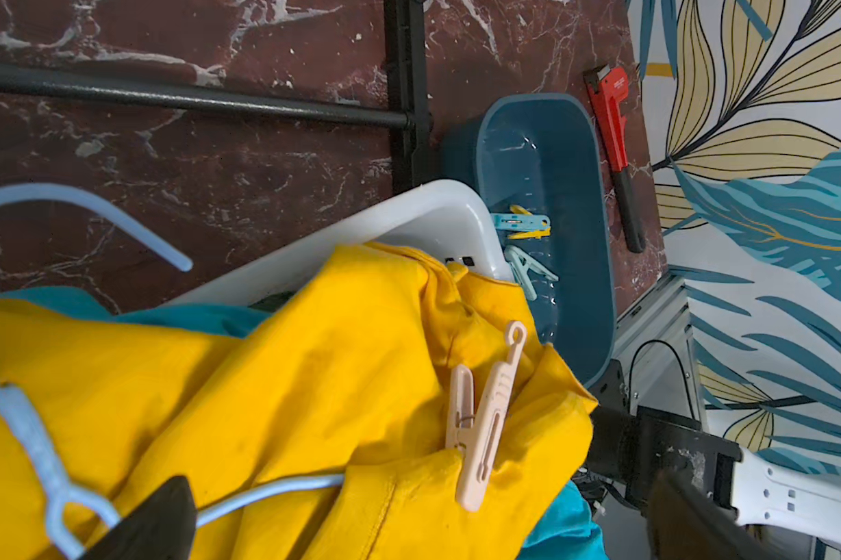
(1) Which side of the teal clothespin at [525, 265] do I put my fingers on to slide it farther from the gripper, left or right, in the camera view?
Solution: left
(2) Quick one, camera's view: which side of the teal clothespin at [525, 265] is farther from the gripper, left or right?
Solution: right
